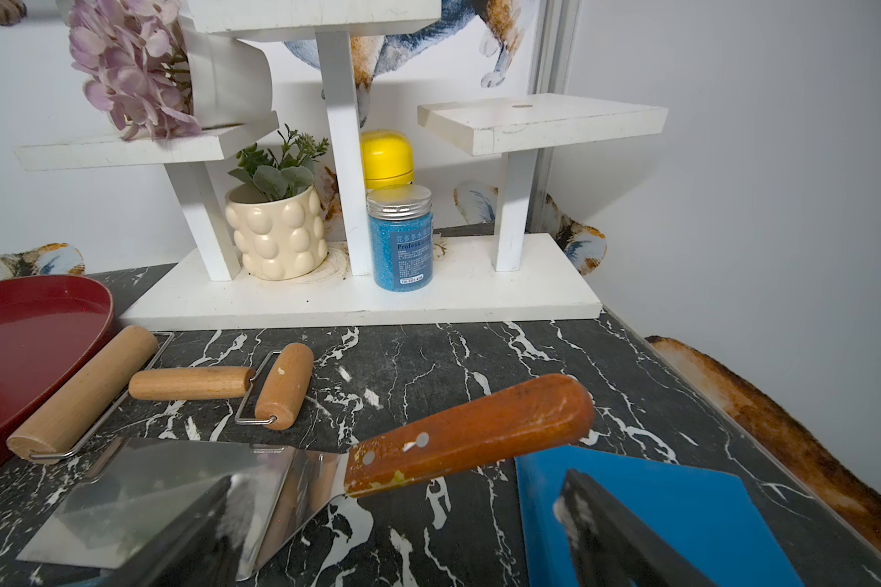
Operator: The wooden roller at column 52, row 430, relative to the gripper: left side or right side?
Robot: Left.
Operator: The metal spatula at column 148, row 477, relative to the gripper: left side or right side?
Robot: Left.
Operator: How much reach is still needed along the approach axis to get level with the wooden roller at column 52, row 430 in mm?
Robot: 100 millimeters.
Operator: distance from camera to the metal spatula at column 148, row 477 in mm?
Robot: 218 millimeters.
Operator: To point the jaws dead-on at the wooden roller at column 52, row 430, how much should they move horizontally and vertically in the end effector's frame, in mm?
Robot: 241 millimeters left; 86 millimeters down.
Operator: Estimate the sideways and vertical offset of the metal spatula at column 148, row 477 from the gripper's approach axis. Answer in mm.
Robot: 170 millimeters left; 106 millimeters down.
